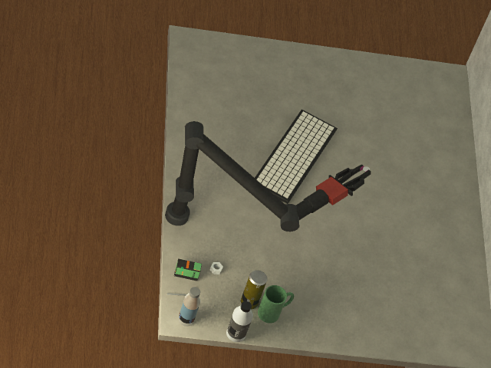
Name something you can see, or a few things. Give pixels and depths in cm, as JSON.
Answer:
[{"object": "box", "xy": [187, 270], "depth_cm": 537.5}, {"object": "bottle", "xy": [189, 307], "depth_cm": 523.5}]

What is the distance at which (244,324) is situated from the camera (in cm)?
524.1

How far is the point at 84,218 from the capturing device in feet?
21.574

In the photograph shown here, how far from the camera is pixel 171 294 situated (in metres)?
5.362

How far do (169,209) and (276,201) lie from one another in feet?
1.393

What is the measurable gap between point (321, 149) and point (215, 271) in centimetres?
61.0

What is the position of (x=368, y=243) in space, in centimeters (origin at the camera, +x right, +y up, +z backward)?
(37.5, -18.1, -562.5)

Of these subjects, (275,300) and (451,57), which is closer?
(275,300)

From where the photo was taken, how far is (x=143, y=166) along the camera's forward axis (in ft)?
22.215

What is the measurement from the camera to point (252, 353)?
20.920 feet

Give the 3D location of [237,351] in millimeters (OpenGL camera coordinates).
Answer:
(-28, -578, -6369)

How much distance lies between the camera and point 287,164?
572.5 centimetres

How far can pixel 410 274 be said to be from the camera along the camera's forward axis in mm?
5587

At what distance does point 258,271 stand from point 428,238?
0.646m

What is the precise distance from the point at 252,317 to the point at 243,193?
531 mm

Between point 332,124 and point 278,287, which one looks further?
point 332,124

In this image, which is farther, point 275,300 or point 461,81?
point 461,81

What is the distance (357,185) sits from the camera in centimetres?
531.6
